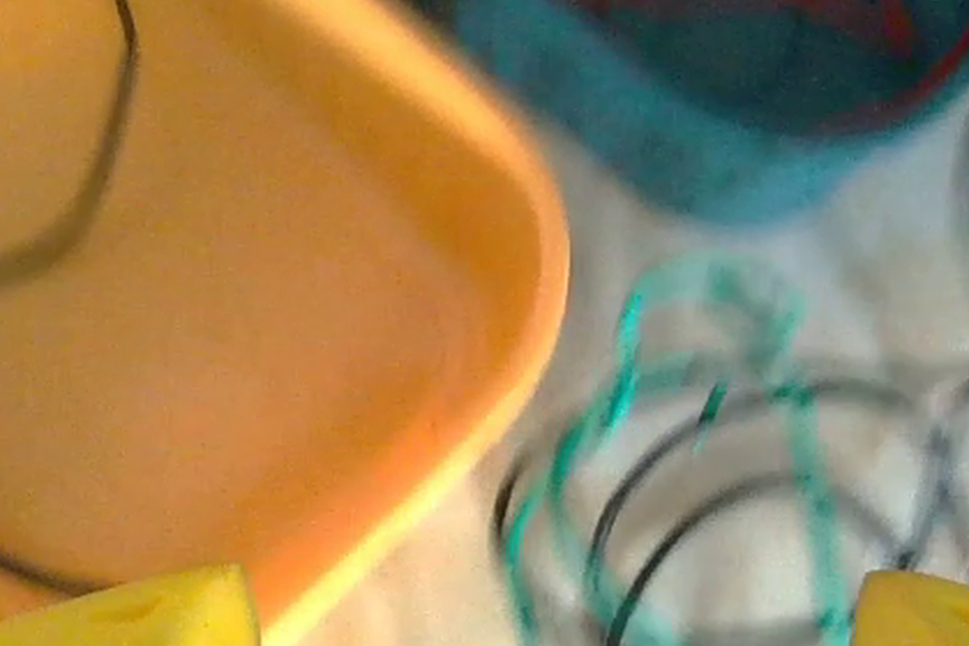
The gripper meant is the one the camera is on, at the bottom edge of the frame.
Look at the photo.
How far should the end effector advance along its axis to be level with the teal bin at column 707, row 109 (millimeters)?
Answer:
Roughly 119 mm ahead of the tips.
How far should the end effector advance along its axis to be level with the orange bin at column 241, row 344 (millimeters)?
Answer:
Roughly 128 mm ahead of the tips.
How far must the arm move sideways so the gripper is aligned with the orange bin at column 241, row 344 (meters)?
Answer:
Probably 0.078 m left.
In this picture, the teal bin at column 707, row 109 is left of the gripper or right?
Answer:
Confirmed: right.
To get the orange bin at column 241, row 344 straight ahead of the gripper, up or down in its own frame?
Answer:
Shift down.
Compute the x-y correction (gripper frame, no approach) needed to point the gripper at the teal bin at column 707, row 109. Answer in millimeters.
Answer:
It's 32 mm right and 21 mm up in the gripper's frame.
